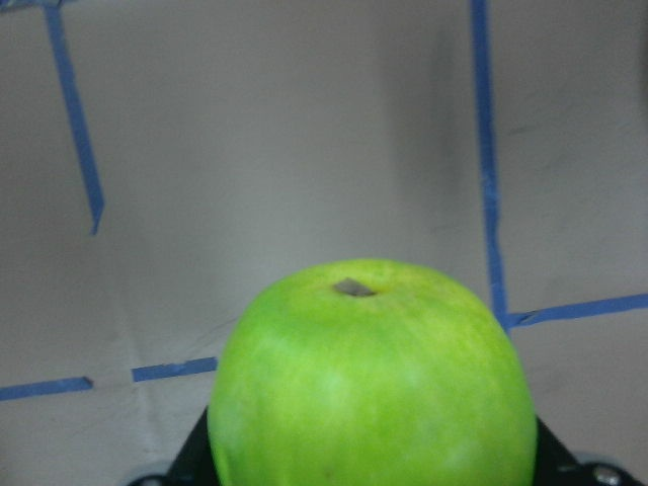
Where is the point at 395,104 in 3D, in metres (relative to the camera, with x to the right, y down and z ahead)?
(0.041, -0.082, 0.278)

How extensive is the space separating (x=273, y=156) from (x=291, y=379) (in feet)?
0.57

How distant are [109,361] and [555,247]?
0.30 metres

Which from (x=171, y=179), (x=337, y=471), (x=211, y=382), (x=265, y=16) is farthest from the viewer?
(x=211, y=382)

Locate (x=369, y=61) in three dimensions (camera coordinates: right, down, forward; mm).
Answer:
(25, -105, 273)

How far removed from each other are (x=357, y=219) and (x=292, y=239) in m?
0.04

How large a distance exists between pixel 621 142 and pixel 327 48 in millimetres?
184

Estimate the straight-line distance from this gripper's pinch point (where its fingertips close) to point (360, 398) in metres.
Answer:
0.04

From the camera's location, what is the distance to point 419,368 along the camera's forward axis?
0.432 ft

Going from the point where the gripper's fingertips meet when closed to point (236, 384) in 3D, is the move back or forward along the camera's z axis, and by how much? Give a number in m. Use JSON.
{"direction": "forward", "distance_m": 0.024}

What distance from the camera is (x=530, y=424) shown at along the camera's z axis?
0.13 m

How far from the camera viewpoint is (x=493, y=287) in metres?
0.30

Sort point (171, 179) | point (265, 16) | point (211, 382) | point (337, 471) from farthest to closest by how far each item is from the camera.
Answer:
point (211, 382)
point (171, 179)
point (265, 16)
point (337, 471)

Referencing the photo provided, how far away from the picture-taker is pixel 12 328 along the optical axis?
31.4 cm

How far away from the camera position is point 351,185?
0.948 feet

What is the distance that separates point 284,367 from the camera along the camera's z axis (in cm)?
15.0

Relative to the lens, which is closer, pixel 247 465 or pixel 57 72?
pixel 247 465

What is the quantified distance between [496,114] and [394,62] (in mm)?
68

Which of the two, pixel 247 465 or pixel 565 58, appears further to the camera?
pixel 565 58

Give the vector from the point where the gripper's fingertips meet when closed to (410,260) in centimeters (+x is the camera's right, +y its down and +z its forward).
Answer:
(4.2, -4.6, 13.9)

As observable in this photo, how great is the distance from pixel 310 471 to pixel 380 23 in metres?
0.24

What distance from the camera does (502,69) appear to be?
27.3cm

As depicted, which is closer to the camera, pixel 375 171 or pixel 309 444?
pixel 309 444

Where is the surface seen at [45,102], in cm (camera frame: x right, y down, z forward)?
(-16.9, -8.4, 28.2)

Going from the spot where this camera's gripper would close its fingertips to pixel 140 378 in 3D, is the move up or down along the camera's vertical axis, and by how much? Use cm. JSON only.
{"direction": "down", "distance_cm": 3.4}

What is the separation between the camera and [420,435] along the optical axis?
0.383 feet

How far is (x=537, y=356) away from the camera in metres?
0.31
